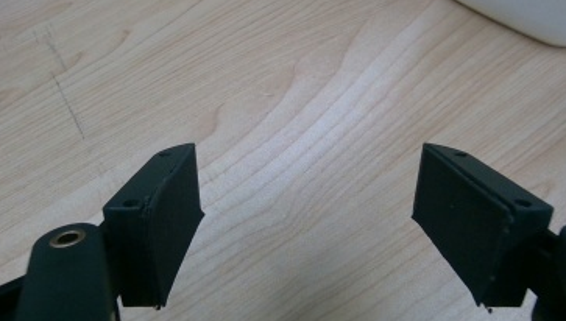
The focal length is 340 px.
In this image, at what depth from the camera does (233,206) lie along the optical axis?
0.158m

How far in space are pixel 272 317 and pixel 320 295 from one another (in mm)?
21

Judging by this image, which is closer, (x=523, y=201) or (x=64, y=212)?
(x=523, y=201)

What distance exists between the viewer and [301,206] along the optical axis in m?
0.156

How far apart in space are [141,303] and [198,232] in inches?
2.99

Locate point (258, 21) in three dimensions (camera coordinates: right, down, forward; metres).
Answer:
(-0.016, -0.090, 0.218)

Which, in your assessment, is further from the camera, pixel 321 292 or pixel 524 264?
pixel 321 292

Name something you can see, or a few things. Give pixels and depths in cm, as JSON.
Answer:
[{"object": "bin", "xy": [527, 5], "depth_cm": 18.4}]

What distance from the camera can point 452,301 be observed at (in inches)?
5.24

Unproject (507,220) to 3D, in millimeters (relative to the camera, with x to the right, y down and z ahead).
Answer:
(47, 13, 71)

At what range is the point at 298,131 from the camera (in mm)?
175

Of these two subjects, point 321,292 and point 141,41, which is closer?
point 321,292

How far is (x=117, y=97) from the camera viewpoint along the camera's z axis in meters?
0.196

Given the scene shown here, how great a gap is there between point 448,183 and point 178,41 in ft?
0.607

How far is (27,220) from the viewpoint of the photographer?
0.532 ft

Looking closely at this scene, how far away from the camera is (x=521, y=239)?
0.235 feet

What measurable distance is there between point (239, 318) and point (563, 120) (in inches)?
7.15

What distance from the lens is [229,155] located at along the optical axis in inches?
6.76
